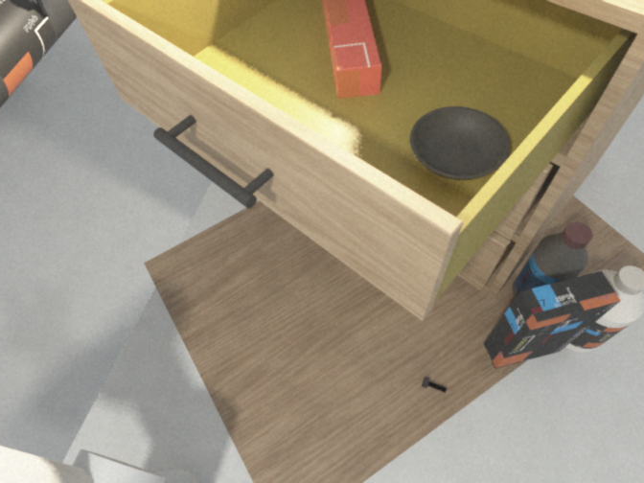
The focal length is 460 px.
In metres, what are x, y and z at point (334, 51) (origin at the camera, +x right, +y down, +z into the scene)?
(0.013, -0.194, 0.473)

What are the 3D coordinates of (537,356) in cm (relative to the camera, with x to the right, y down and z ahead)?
(28.9, 15.5, 62.7)

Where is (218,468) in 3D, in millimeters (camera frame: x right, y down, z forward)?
(-132, 286, 583)

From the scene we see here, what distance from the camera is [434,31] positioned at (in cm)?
53.8

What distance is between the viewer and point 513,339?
1.801 ft

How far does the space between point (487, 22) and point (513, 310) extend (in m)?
0.322

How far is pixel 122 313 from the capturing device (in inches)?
65.58

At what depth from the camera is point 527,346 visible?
0.562m

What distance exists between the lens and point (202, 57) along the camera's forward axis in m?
0.538

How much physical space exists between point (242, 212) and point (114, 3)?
397 mm

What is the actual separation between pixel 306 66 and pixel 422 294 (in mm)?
315

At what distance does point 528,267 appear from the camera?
2.039ft

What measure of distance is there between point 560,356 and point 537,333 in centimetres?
15.1

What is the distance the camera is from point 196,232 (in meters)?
0.772

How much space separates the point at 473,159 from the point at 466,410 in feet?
1.132

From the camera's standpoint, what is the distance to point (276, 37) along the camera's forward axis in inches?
21.62

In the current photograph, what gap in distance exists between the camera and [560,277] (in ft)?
1.904
